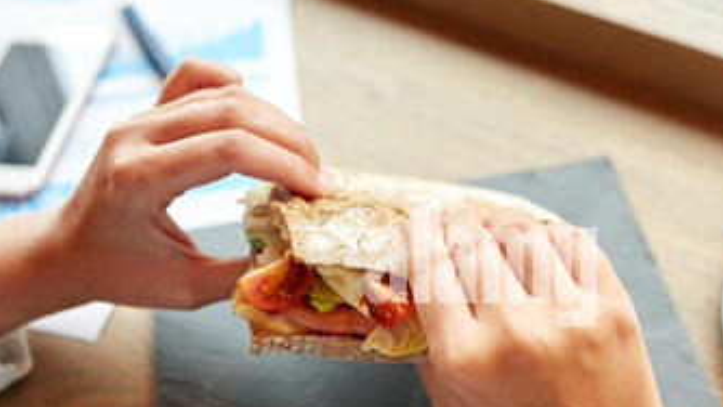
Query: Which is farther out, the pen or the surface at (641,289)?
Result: the pen
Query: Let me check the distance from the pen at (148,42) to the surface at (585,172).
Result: ~26.3 centimeters
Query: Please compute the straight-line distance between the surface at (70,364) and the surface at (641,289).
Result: ~27.4 centimeters
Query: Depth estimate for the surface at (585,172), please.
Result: ~62.8 centimeters
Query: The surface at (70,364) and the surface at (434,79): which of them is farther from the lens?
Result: the surface at (434,79)
